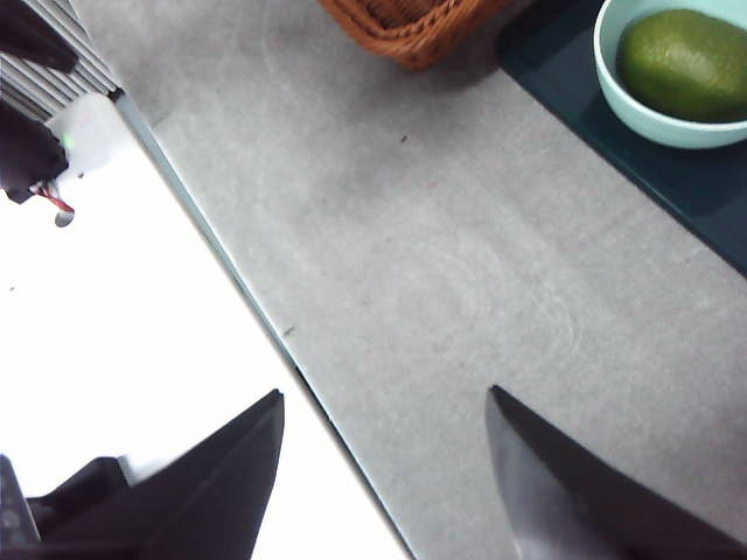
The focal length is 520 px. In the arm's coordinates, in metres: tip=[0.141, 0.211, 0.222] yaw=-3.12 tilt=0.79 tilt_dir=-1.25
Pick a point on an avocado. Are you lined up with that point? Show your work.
Avocado: at (685, 64)
Where the gripper would land, going straight down: (479, 454)
Gap right in the picture ≈ 0.128 m
Gap up in the picture ≈ 0.201 m
Picture right, in the arm's axes = (cos(yaw), sin(yaw)) = (cos(-3.12), sin(-3.12)) = (-1.000, -0.022)
Picture up, in the arm's axes = (-sin(yaw), cos(yaw)) = (0.022, -1.000)
Move = gap right * picture right + gap up * picture up = 0.128 * (-1.000, -0.022) + 0.201 * (0.022, -1.000) = (-0.124, -0.204) m
Goal = tip + move = (0.141, 0.211) + (-0.124, -0.204) = (0.017, 0.007) m
Distance to move = sqrt((-0.124)^2 + (-0.204)^2) = 0.239 m
Lined up (within 0.02 m)? 0.239 >= 0.02, so no
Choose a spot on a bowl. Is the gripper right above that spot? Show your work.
Bowl: at (654, 123)
Where the gripper would land, going straight down: (479, 454)
Gap right in the picture ≈ 0.108 m
Gap up in the picture ≈ 0.170 m
Picture right, in the arm's axes = (cos(yaw), sin(yaw)) = (cos(-3.12), sin(-3.12)) = (-1.000, -0.022)
Picture up, in the arm's axes = (-sin(yaw), cos(yaw)) = (0.022, -1.000)
Move = gap right * picture right + gap up * picture up = 0.108 * (-1.000, -0.022) + 0.170 * (0.022, -1.000) = (-0.104, -0.172) m
Goal = tip + move = (0.141, 0.211) + (-0.104, -0.172) = (0.037, 0.039) m
Distance to move = sqrt((-0.104)^2 + (-0.172)^2) = 0.201 m
Lined up (within 0.02 m)? 0.201 >= 0.02, so no
